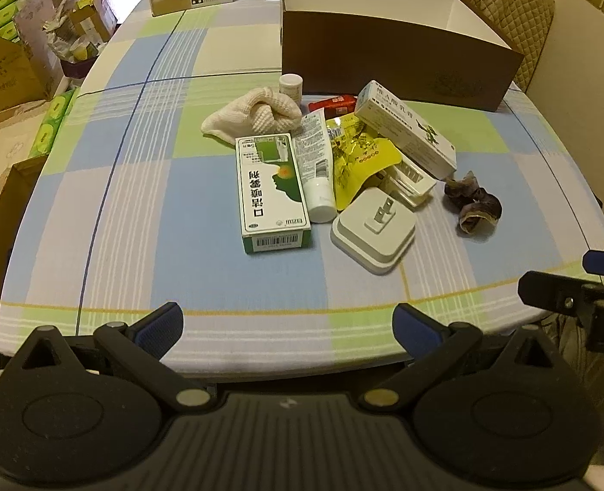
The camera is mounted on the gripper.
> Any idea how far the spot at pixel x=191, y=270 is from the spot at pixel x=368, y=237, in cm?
15.2
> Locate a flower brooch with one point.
no flower brooch in view
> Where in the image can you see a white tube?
x=316, y=165
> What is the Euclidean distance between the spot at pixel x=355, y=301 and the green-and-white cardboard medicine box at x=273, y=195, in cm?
11.3
